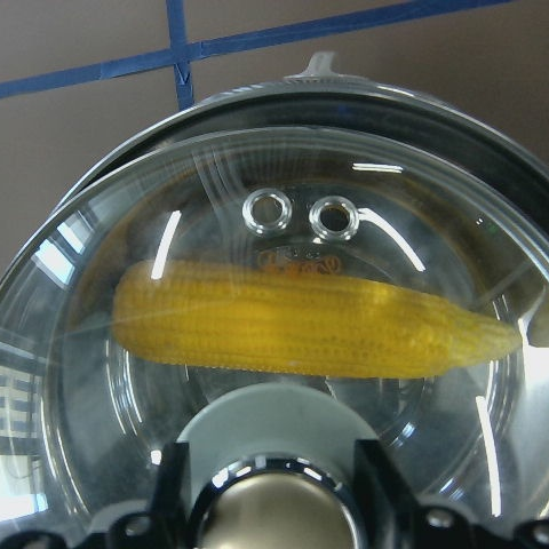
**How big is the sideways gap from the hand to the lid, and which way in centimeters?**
Right 3.9 cm

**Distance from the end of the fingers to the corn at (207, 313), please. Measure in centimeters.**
8.4 cm

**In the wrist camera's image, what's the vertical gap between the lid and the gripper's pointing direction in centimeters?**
Up 5.6 cm

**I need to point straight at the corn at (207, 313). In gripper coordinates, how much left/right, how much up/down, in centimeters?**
Left 2.3 cm, up 3.5 cm

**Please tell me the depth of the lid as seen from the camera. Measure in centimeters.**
24.0 cm

